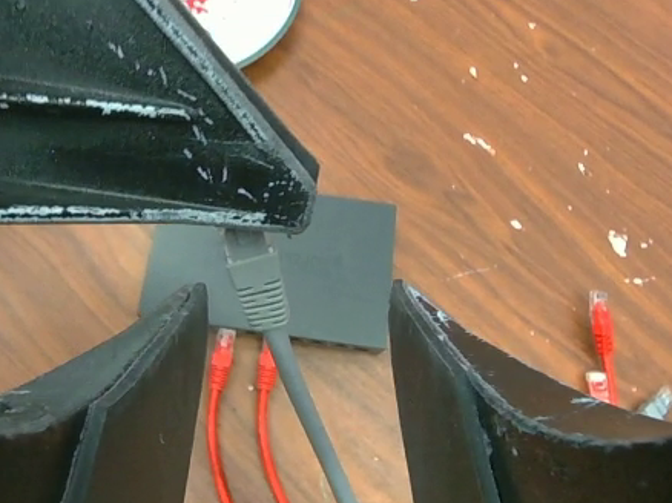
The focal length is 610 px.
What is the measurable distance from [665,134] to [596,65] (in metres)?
0.079

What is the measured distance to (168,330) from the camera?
10.9 cm

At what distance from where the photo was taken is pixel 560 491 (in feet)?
0.176

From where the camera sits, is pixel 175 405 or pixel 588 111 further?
pixel 588 111

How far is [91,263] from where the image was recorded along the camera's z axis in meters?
0.403

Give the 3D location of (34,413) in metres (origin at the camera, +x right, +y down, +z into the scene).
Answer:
(-0.036, 0.019, 0.071)

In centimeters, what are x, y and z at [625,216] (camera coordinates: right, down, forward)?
(21.9, -2.7, 46.8)

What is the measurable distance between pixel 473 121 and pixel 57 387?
43.7cm

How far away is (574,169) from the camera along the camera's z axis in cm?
47.5

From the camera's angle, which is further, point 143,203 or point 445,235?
point 445,235

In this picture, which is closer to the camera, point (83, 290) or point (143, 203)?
point (143, 203)

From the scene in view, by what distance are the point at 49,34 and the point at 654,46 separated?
547mm

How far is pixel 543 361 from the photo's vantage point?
42.4 cm

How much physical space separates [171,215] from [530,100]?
16.77 inches

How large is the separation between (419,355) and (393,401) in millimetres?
302

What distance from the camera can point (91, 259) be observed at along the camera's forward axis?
15.89 inches

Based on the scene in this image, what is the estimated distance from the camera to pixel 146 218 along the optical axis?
0.125 m

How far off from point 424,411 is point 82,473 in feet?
0.193

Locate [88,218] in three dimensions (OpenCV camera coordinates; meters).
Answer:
(-0.050, -0.007, 0.118)

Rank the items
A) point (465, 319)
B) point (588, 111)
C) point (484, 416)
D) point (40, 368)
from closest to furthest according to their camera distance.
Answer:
point (484, 416) < point (40, 368) < point (465, 319) < point (588, 111)

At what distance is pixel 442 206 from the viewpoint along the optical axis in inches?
17.75

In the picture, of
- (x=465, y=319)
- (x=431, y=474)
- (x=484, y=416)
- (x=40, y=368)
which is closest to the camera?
(x=484, y=416)

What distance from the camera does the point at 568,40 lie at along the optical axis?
0.514 meters
